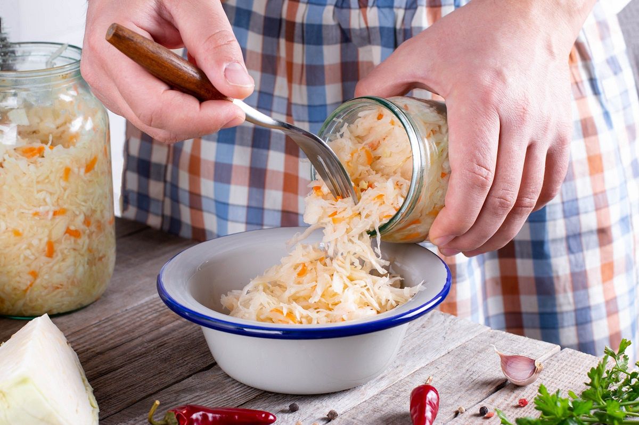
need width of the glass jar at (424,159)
About 9.0 centimetres
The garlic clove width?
About 1.7 centimetres
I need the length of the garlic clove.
About 3.2 centimetres
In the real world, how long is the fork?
About 17.1 centimetres
